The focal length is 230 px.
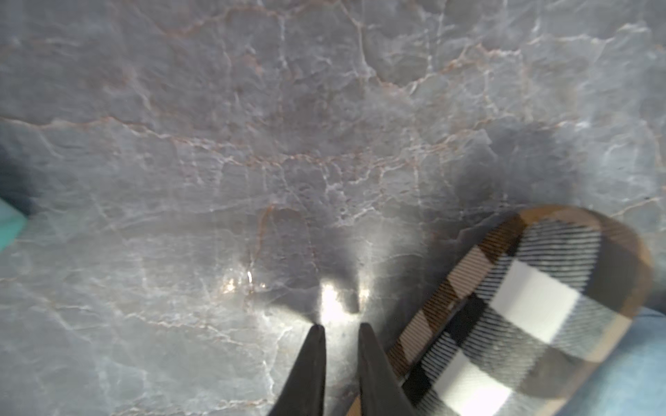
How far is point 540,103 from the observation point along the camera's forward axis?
0.085 meters

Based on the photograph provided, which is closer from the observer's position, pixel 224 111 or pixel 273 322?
pixel 224 111

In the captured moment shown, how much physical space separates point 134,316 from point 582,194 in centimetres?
18.9

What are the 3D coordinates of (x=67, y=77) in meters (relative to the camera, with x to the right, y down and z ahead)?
(-0.077, -0.035, 0.067)

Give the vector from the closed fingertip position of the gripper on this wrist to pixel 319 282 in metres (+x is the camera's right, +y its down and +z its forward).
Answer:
(-0.007, -0.020, 0.002)

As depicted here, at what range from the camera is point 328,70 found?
7.4 cm

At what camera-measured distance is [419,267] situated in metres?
0.100

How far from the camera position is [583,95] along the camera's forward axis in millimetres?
86

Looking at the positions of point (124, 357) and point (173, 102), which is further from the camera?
point (124, 357)

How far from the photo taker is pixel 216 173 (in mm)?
80

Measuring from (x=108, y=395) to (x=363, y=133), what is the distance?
0.151 metres

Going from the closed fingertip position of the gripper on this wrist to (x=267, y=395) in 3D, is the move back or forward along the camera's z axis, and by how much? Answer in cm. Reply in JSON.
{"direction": "forward", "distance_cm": 1.8}

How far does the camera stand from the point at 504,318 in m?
0.069

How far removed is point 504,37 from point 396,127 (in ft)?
0.142

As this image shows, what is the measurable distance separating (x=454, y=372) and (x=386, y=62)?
96 mm

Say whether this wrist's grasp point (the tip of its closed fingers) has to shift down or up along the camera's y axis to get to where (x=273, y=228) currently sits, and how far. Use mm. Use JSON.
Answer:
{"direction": "up", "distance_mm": 42}

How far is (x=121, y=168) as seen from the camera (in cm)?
7.6

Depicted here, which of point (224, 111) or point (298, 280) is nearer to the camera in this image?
point (224, 111)

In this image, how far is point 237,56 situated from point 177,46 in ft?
0.055

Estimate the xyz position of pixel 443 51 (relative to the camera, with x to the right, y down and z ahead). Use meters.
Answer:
(0.035, -0.047, 0.076)

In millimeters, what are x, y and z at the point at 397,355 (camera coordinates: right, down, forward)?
(25, 58, 96)

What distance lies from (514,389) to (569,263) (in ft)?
0.128

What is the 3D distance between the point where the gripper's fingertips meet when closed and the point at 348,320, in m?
0.011

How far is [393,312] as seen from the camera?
0.106 metres

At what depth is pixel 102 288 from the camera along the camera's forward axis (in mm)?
87
